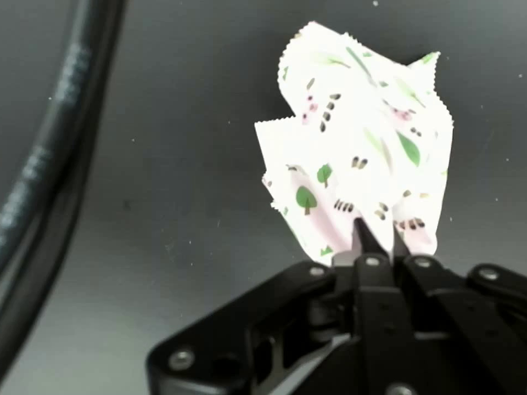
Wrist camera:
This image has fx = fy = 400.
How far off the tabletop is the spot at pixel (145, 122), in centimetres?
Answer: It's 0.0 cm up.
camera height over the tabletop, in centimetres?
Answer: It's 25.0 cm up.
